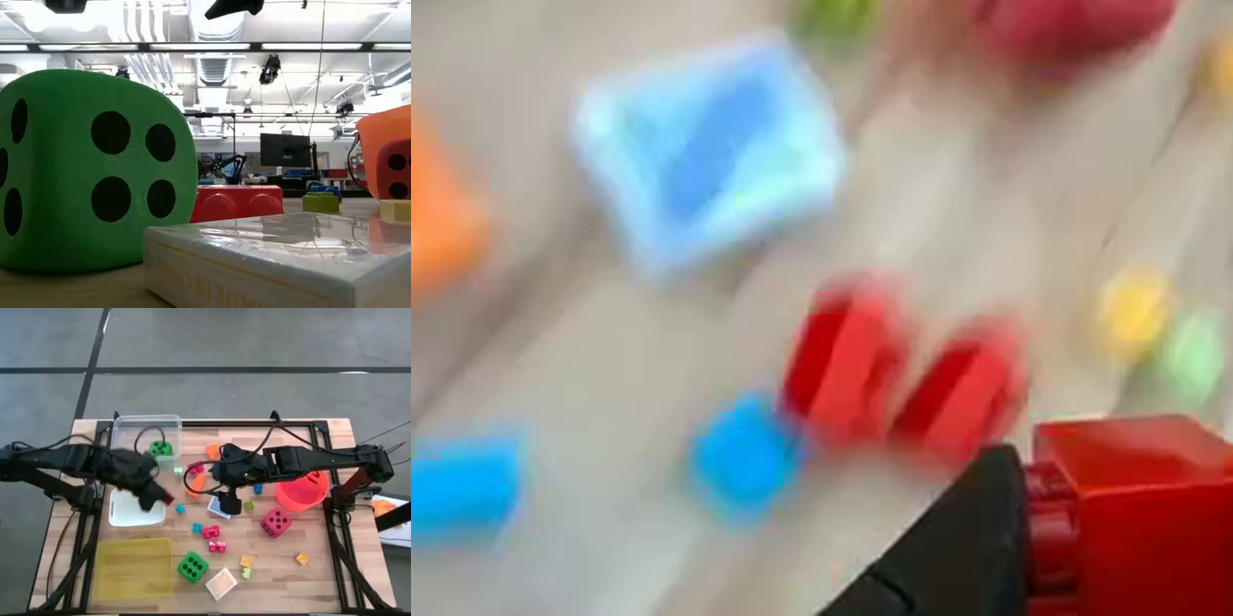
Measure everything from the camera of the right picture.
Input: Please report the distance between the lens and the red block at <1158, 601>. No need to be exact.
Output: roughly 9 cm
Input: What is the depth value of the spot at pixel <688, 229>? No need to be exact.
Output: roughly 39 cm
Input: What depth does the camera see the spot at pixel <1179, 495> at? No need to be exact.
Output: roughly 9 cm
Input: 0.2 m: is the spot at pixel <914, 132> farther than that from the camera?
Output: yes
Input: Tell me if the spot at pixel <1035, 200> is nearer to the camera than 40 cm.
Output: no
